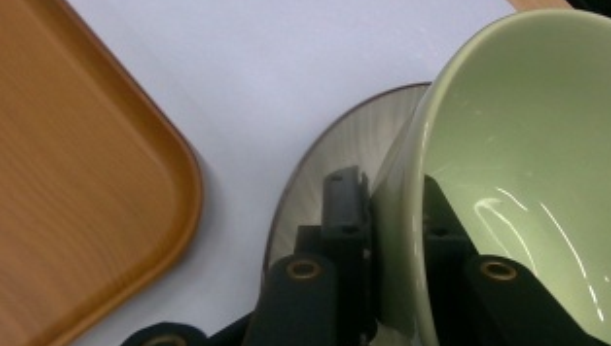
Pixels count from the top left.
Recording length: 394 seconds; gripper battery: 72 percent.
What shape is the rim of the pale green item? Round
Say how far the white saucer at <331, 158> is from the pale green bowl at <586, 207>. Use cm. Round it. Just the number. 9
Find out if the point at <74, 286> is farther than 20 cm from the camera no
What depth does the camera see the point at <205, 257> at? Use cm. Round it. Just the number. 15
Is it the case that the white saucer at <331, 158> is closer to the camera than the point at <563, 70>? no
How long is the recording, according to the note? The recording is 394 seconds long.
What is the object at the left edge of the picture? A brown wood-grain tray
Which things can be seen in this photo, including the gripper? Tray, plate, green bowl, black gripper
